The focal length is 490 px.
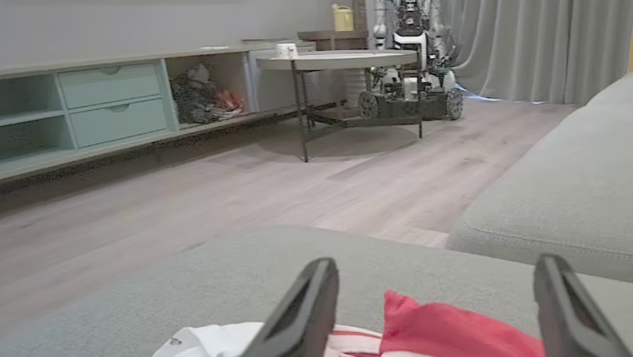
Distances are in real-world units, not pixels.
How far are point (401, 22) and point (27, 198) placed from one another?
6.282 ft

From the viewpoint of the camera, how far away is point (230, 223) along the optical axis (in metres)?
1.653

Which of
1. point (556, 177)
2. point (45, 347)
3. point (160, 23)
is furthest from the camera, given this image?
point (160, 23)

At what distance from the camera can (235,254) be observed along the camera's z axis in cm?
58.7

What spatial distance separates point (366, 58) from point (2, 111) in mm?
1358

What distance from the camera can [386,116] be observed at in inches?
109.33

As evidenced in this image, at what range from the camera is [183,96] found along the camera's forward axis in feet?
8.182

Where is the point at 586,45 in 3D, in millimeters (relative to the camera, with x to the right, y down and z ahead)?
(1725, -861, 2924)

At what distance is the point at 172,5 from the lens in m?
2.490

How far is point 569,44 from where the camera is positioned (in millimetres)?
2992

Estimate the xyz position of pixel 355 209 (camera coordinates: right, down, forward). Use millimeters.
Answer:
(133, 107, 1627)

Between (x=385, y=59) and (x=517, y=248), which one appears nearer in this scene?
(x=517, y=248)

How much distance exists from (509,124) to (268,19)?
1.474 m

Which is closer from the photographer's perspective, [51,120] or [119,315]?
[119,315]

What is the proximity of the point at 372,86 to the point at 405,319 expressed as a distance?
9.213 ft

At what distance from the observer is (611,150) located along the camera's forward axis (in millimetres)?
822

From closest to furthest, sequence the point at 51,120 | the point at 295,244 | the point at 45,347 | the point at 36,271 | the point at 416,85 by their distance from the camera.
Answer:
1. the point at 45,347
2. the point at 295,244
3. the point at 36,271
4. the point at 51,120
5. the point at 416,85

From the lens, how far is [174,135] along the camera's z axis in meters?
2.289

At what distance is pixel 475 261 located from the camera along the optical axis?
477 mm

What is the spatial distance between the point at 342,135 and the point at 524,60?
1.499 meters

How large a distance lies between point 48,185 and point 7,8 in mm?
696

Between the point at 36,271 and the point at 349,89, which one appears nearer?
the point at 36,271

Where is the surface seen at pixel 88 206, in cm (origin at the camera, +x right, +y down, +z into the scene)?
(-79.7, 10.6, 198.1)
